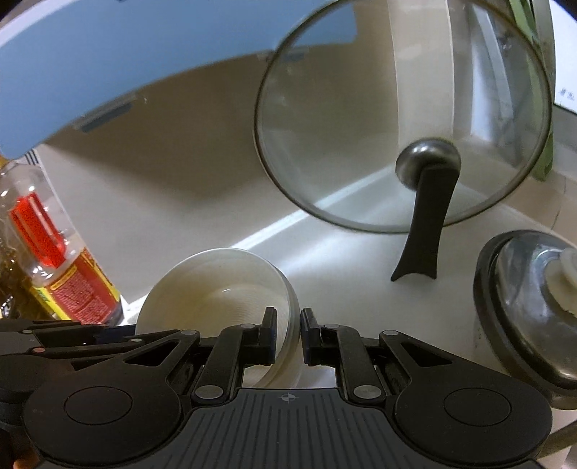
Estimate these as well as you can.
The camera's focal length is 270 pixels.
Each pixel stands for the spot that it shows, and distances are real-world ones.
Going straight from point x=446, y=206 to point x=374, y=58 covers 24 centimetres.
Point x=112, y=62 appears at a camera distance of 11 centimetres.
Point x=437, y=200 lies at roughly 21 centimetres from the camera.
